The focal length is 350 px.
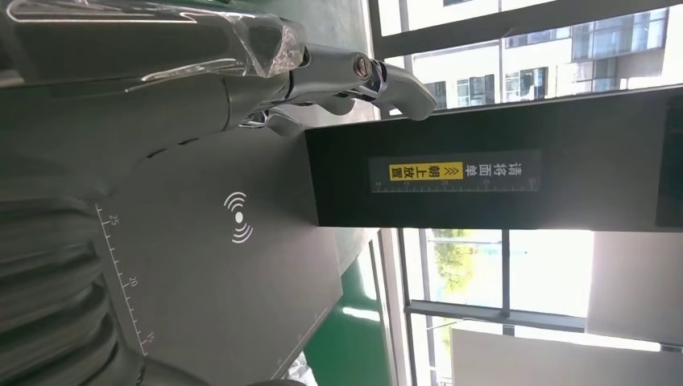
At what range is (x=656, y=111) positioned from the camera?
0.973ft

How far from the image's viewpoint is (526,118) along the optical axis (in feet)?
1.110

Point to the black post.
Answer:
(483,169)
